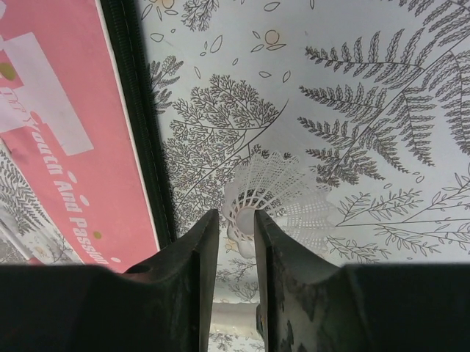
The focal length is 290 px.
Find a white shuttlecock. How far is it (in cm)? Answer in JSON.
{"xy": [273, 185], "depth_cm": 19.9}
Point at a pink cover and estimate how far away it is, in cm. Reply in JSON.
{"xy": [64, 131], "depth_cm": 21.5}
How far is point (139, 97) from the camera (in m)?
0.185
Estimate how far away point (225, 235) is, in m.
0.241
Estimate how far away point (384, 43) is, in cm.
13.5
